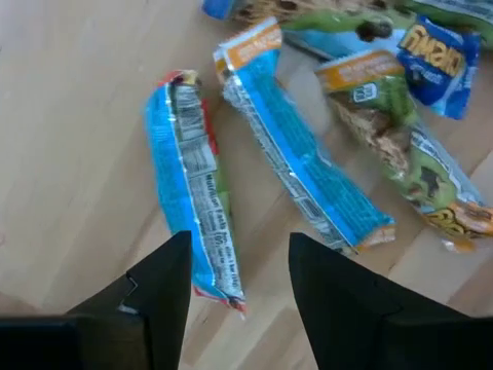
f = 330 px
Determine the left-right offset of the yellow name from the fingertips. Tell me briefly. 3.6 inches right, roughly.
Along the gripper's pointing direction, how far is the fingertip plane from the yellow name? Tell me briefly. About 2.3 inches, forward only.
